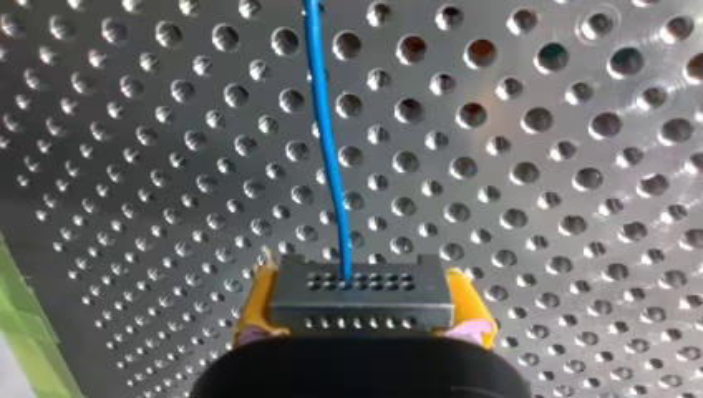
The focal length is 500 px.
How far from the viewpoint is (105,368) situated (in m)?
0.322

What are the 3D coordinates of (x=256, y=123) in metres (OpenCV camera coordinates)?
(-0.035, -0.032, 0.180)

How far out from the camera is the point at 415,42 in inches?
6.04

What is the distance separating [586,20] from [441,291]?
8.6 centimetres

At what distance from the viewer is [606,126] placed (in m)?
0.156

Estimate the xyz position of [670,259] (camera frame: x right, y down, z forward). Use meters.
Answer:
(0.113, 0.017, 0.179)

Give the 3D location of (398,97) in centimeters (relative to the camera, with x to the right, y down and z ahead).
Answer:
(1.5, -3.8, 16.2)

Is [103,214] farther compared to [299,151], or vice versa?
[103,214]

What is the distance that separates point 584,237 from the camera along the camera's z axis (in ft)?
0.595

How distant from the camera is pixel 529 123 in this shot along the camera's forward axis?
160 millimetres

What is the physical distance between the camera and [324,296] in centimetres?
11.2

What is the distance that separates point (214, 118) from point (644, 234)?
0.523ft

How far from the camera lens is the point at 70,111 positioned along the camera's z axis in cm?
19.4

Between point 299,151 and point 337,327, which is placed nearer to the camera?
point 337,327

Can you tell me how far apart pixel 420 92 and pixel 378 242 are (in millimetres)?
68

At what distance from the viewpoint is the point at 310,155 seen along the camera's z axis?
0.183 m

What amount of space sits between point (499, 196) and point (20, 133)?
194mm

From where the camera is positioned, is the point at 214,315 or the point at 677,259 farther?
the point at 214,315

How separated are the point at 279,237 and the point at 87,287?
12.6cm

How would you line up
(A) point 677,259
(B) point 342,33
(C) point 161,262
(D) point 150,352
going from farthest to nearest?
(D) point 150,352
(C) point 161,262
(A) point 677,259
(B) point 342,33

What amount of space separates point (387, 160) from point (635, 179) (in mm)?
81

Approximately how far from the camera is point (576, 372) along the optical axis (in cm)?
22.9

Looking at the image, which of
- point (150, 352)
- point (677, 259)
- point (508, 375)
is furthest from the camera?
point (150, 352)
